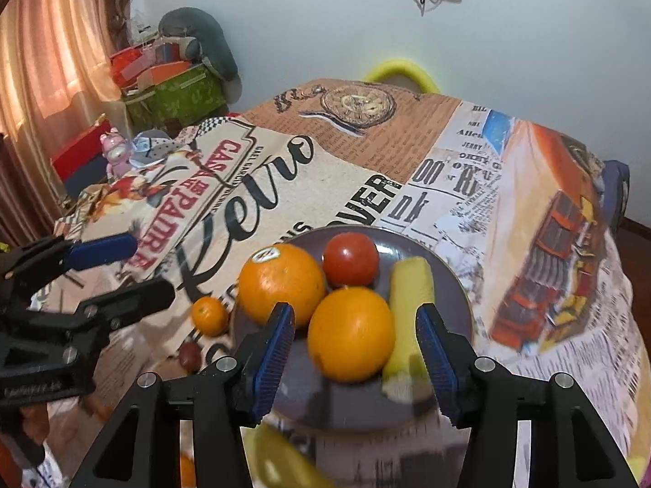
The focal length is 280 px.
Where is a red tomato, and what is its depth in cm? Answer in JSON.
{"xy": [350, 259], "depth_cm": 22.4}
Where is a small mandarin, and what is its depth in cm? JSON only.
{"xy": [209, 315], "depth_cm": 20.7}
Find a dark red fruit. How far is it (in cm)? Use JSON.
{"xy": [189, 355], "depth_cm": 19.2}
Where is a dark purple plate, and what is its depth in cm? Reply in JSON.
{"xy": [346, 409], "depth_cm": 17.5}
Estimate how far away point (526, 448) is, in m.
0.143
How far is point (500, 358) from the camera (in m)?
0.196
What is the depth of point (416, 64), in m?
1.010
